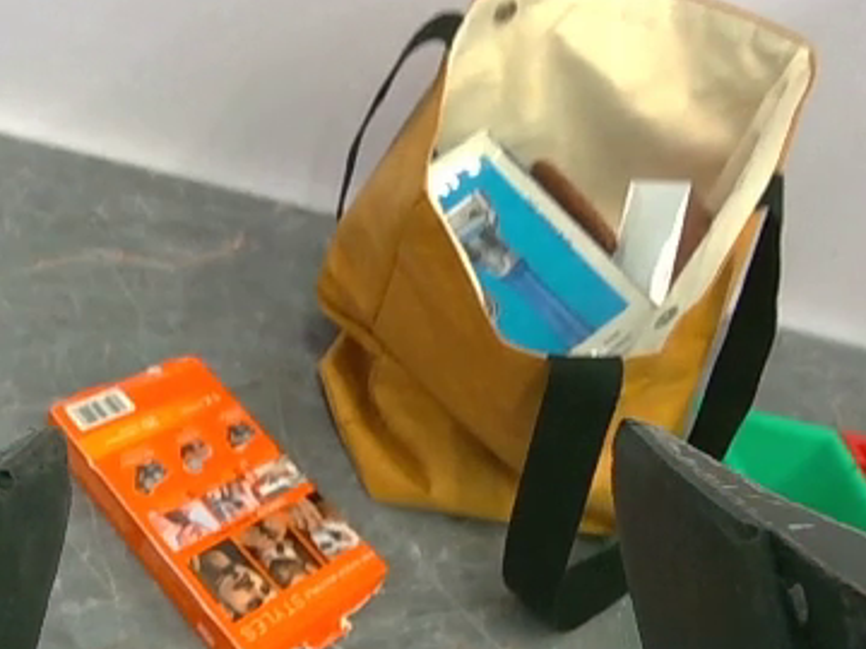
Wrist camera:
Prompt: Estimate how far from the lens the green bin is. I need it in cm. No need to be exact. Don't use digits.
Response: Sixty-five centimetres

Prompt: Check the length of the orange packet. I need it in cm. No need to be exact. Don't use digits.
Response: Eighteen centimetres

